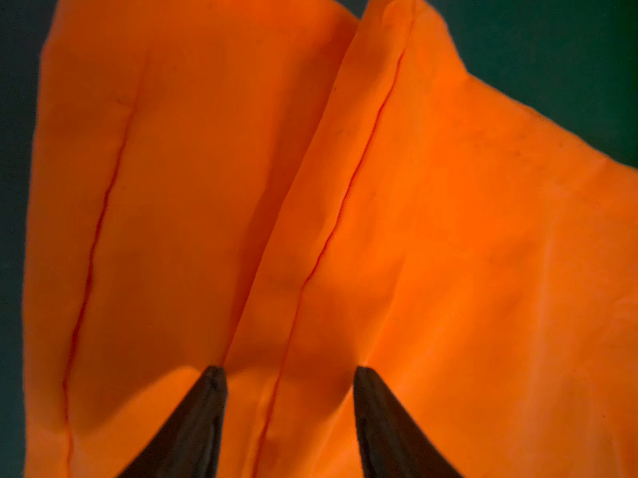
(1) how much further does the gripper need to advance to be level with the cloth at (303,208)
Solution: 0.034 metres
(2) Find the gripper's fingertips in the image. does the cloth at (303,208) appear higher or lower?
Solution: higher
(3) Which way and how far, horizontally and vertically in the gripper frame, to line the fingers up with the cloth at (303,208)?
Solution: right 0.005 metres; up 0.050 metres
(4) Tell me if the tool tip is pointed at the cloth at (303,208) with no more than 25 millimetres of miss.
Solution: nope
